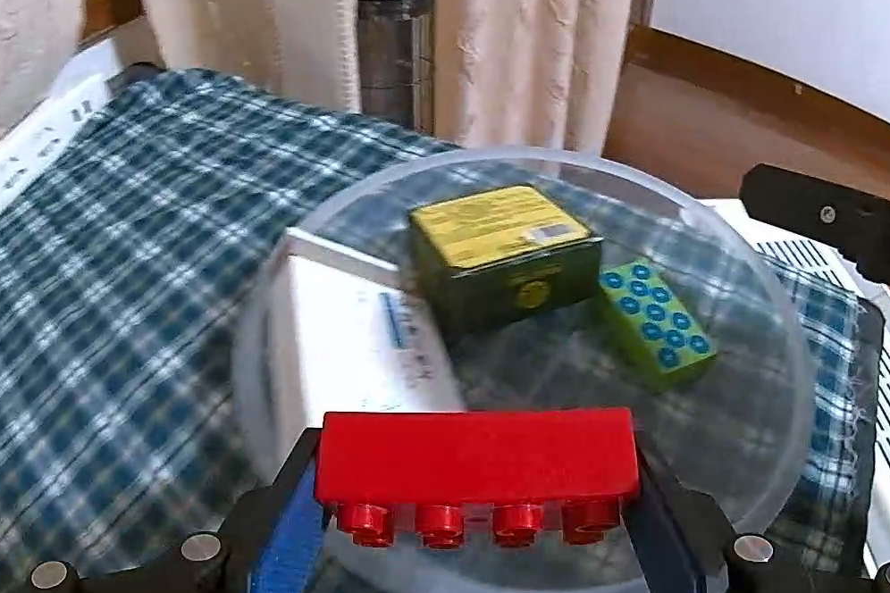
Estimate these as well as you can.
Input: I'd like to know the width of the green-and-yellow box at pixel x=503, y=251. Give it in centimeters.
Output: About 7.7cm, judging by the image.
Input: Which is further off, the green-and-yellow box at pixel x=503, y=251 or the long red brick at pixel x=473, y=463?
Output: The green-and-yellow box is the farther one.
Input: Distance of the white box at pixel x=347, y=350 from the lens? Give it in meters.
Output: About 0.183m.
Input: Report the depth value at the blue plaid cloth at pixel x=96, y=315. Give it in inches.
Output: Roughly 9.3in.
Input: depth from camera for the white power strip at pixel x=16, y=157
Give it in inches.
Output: Roughly 12.0in from the viewpoint.
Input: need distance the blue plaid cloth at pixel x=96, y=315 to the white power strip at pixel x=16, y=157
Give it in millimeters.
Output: Straight line: 206mm.
